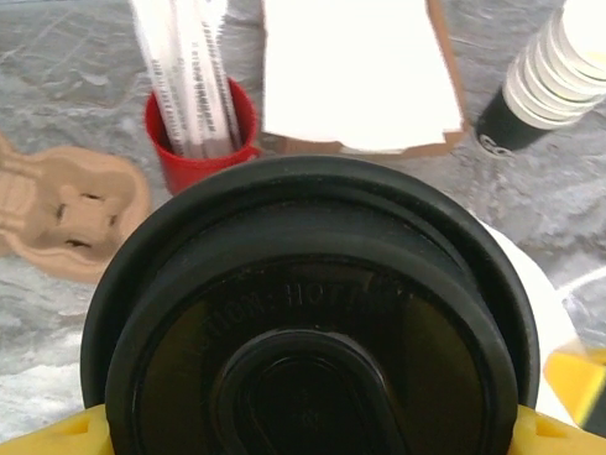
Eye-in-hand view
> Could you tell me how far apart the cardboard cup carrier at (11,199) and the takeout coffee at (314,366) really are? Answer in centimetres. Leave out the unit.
39.9
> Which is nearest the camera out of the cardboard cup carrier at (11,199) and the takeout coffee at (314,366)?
takeout coffee
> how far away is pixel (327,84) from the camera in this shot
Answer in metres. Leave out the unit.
0.547
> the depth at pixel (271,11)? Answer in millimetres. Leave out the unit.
560
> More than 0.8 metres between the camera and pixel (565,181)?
no
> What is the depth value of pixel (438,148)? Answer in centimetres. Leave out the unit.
57.2
